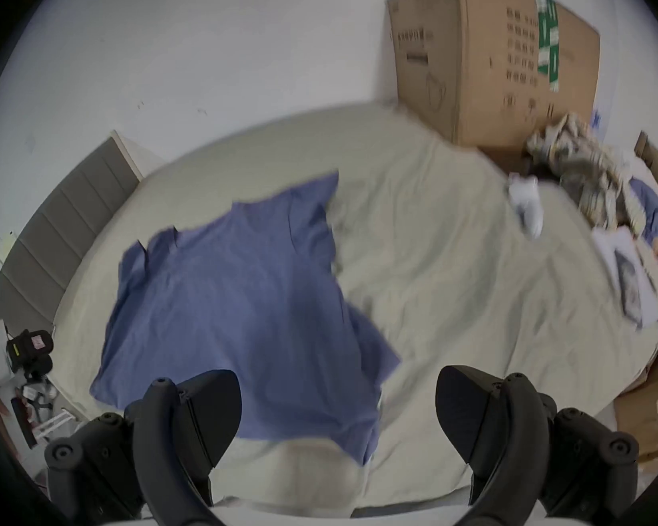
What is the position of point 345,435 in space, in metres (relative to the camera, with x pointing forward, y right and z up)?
(0.189, 0.015, -0.178)

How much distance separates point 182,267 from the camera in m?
0.383

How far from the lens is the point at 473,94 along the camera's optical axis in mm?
362

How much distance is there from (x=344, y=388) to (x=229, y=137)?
1166 mm

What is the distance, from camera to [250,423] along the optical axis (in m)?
0.210

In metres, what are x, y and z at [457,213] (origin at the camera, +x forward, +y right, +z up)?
(0.350, 0.223, 0.088)

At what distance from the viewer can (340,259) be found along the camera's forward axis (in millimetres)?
330

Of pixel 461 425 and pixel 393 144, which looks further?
pixel 393 144

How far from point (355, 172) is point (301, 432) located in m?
0.483

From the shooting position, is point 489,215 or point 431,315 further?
point 489,215

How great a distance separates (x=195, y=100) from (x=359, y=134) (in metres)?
0.837

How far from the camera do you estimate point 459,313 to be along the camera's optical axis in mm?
247

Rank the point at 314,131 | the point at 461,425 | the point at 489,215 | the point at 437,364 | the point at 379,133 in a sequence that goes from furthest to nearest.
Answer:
the point at 314,131
the point at 379,133
the point at 489,215
the point at 437,364
the point at 461,425

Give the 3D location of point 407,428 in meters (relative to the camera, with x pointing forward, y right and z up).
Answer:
(0.182, 0.078, -0.170)

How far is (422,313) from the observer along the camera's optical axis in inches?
10.17

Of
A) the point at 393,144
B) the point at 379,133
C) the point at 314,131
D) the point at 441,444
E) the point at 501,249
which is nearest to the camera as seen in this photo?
the point at 441,444

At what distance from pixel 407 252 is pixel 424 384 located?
18.3 cm

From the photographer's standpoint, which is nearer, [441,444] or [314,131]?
[441,444]

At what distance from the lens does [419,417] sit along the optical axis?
18.6 cm

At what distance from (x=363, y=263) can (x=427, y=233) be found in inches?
4.54

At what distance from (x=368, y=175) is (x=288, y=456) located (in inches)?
19.86

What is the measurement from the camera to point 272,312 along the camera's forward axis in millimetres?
295

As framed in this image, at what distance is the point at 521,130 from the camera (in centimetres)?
40.1
